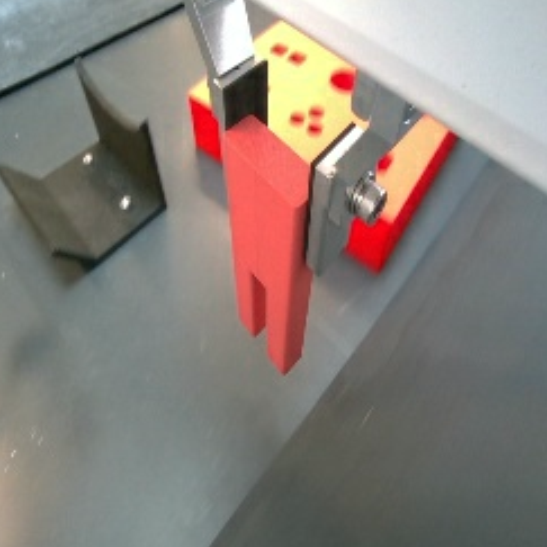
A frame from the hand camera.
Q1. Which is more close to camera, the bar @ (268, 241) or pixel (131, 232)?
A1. The bar @ (268, 241).

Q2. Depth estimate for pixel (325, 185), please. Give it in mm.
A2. 106 millimetres.

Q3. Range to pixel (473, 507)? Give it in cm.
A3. 12.9 centimetres.

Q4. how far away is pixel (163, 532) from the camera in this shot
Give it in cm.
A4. 21.3 centimetres.

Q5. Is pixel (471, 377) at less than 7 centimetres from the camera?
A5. Nope.

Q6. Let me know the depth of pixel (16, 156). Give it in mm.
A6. 391 millimetres.

